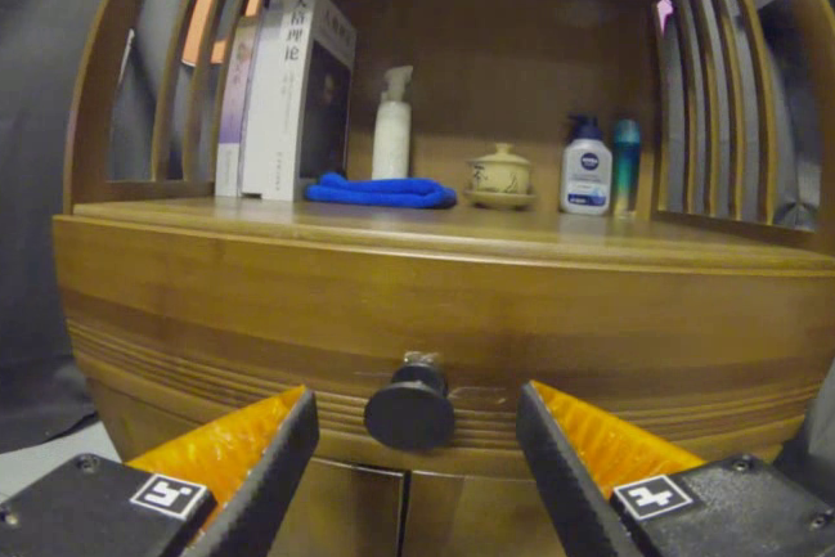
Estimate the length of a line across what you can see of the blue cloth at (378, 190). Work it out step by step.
Physical span ~ 14.7 cm
Endpoints: (309, 186), (456, 195)
Span in pixels = sqrt((456 - 309)**2 + (195 - 186)**2) = 147 px
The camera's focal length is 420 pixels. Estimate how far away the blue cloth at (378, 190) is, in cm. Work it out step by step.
Depth = focal length * physical span / span in pixels = 420 * 14.7 / 147 = 42.0 cm
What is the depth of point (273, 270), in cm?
18.4
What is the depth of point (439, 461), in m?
0.181
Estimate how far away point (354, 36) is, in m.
0.514
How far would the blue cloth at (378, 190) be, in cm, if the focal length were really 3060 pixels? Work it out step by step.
Depth = focal length * physical span / span in pixels = 3060 * 14.7 / 147 = 306.0 cm
